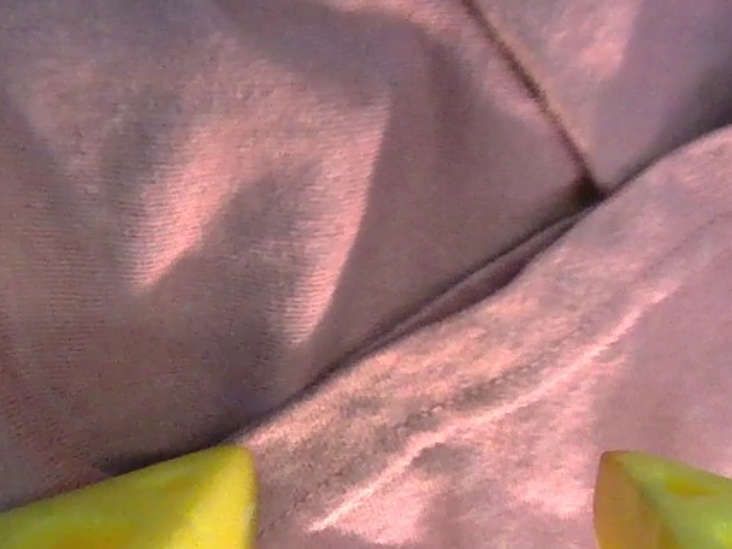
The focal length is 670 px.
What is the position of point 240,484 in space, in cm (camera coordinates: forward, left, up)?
(9.0, 1.6, -2.7)

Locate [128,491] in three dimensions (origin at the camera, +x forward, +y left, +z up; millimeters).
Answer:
(79, 27, -25)

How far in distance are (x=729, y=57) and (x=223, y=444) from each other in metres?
0.110

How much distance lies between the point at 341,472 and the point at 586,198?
0.190ft

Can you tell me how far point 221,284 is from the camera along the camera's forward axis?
3.68 inches

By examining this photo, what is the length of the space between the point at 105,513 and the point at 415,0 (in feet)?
0.247

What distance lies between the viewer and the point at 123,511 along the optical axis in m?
0.075

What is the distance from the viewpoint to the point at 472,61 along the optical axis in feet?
0.315

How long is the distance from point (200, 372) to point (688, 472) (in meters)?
0.066

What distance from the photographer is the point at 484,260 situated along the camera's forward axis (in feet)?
0.347

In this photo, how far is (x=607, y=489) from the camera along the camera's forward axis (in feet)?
0.290

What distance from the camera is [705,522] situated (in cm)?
6.8

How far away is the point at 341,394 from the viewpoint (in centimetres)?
10.2

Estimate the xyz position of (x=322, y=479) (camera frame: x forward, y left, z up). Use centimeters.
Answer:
(10.2, 0.6, -3.0)

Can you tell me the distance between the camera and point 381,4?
92 millimetres

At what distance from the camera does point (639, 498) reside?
7.7 cm
